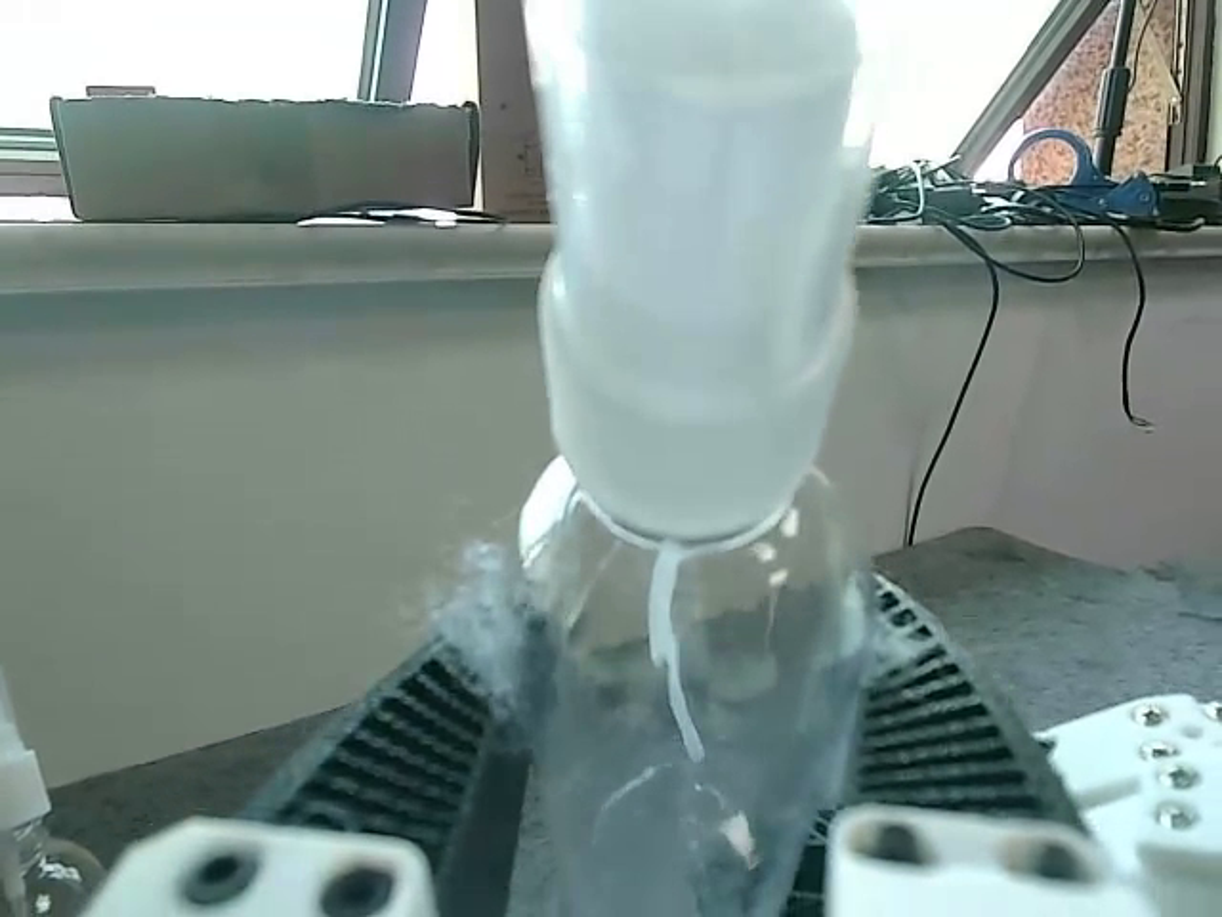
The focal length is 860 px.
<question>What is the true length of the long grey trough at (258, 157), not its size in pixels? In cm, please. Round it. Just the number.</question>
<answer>20</answer>
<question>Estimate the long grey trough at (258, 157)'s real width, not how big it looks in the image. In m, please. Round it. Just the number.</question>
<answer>0.06</answer>
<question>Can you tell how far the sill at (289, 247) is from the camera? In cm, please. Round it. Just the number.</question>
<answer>45</answer>
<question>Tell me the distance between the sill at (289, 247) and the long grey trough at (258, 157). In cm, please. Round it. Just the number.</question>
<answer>5</answer>
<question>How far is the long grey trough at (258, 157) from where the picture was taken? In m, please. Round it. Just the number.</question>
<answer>0.42</answer>
